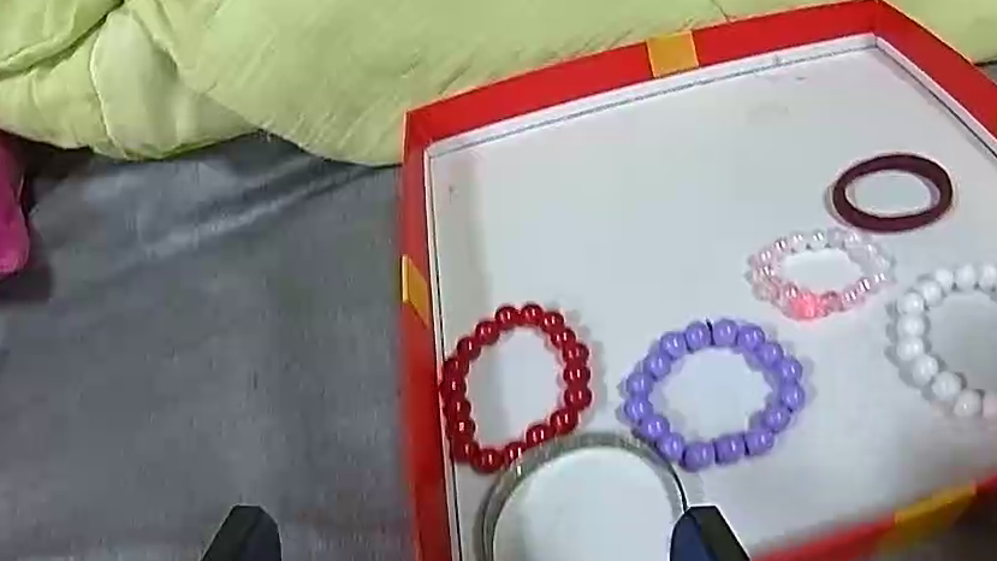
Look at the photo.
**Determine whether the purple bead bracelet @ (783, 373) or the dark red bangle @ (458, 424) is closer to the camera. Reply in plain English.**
Closer: the purple bead bracelet

